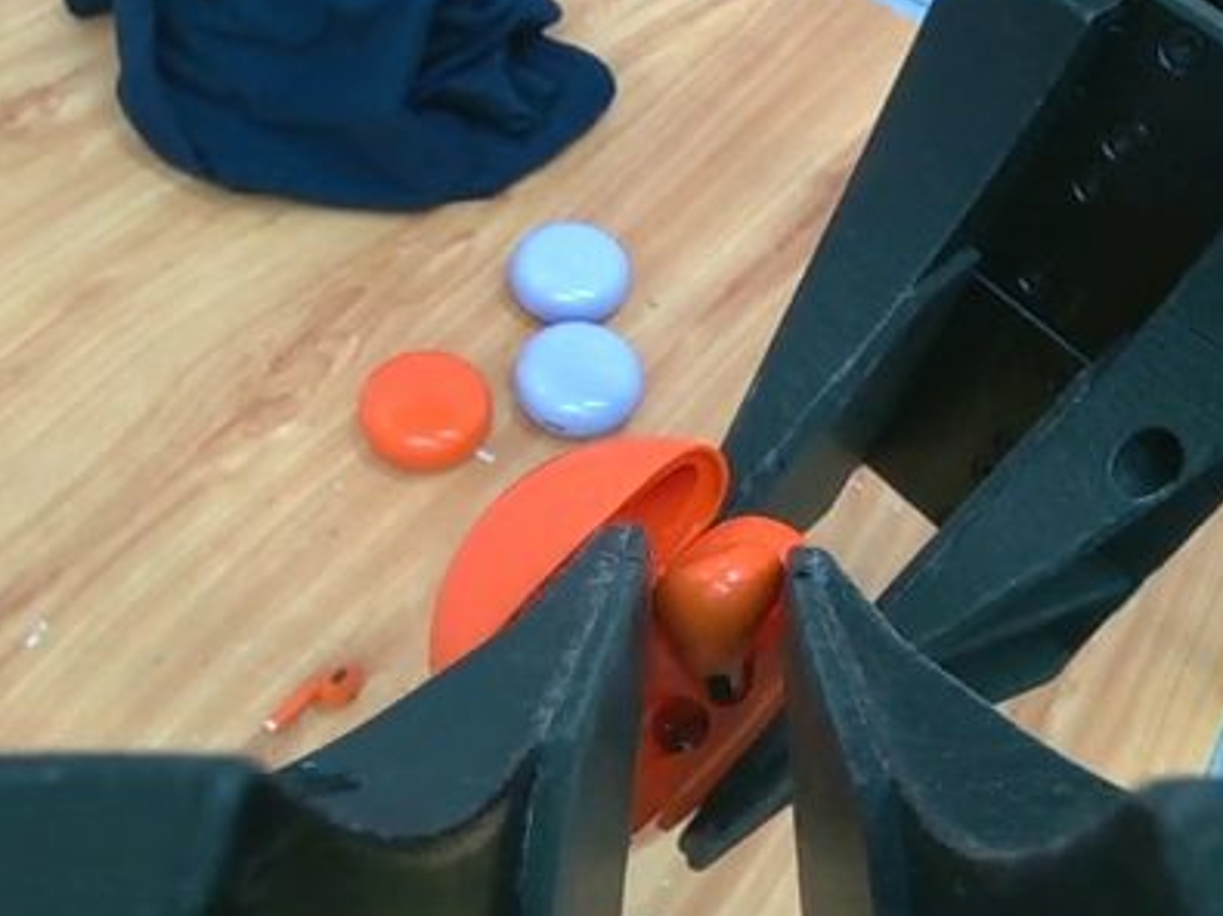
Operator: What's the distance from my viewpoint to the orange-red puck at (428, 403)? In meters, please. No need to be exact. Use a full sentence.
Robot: The orange-red puck at (428, 403) is at a depth of 0.45 m.
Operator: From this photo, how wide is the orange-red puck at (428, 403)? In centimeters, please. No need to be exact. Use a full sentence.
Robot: A grasp on the orange-red puck at (428, 403) requires a jaw opening of about 5 cm.
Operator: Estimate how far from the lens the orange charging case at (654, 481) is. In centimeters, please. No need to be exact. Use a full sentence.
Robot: Relative to the camera, the orange charging case at (654, 481) sits at a depth of 15 cm.
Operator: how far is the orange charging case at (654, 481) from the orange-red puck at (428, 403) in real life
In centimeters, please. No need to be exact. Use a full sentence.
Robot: The distance of the orange-red puck at (428, 403) from the orange charging case at (654, 481) is about 32 cm.
